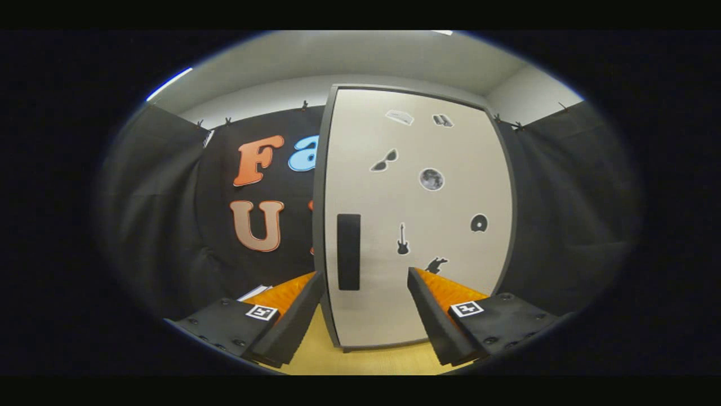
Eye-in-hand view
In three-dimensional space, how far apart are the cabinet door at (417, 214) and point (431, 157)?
120 millimetres.
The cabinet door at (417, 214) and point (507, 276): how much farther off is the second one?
527 millimetres.
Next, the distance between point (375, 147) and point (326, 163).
86 millimetres.
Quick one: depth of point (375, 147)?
292 millimetres.
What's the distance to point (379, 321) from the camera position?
290 millimetres.
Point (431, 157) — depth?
301 millimetres.
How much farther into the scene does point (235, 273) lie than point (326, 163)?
492 millimetres.
